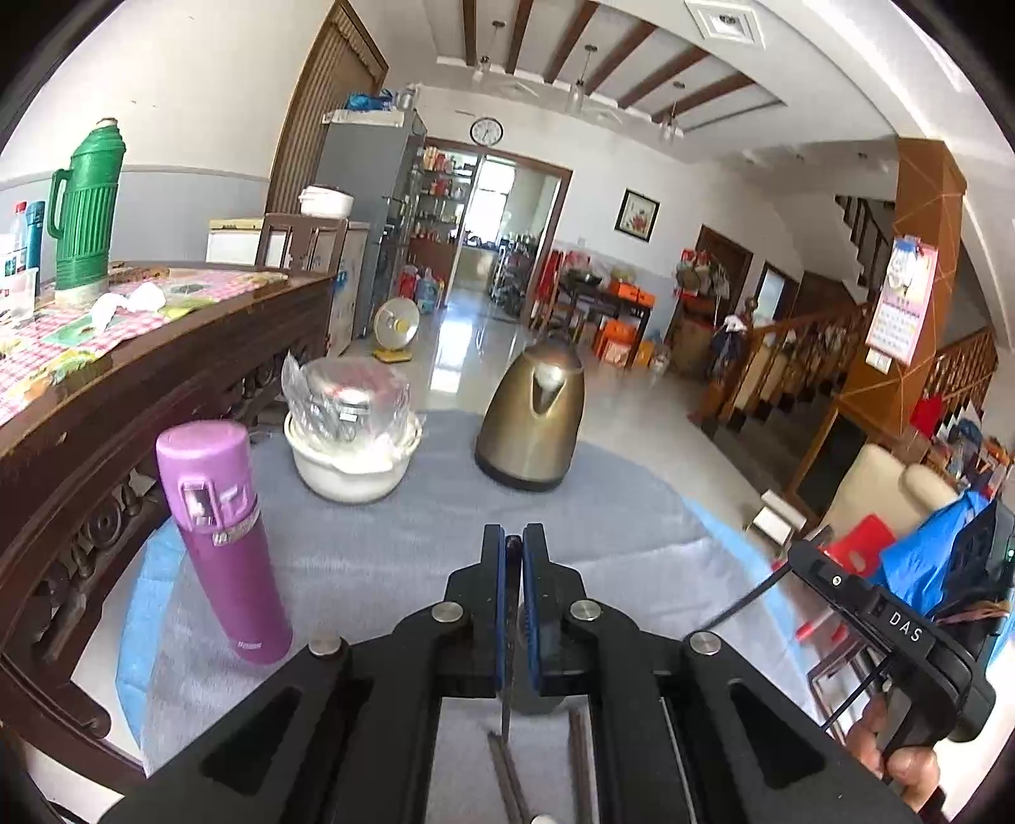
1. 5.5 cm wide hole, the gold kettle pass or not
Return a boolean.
false
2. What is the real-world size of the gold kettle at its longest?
22.7 cm
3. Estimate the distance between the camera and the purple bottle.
15.3 cm
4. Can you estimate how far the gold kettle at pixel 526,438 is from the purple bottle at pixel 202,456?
44.4 cm
